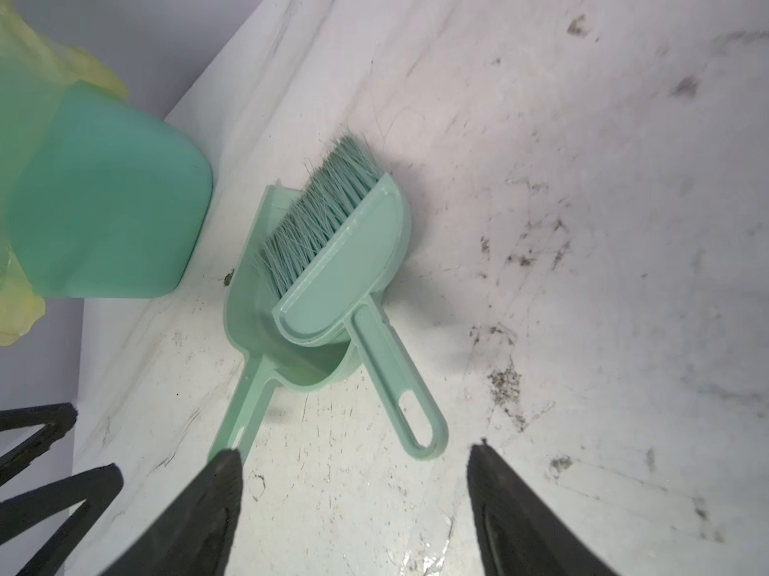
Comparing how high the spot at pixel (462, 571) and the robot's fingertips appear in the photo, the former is lower.
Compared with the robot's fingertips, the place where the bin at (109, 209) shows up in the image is higher.
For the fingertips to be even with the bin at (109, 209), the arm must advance 9.1 inches.
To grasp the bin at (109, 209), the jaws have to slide left.
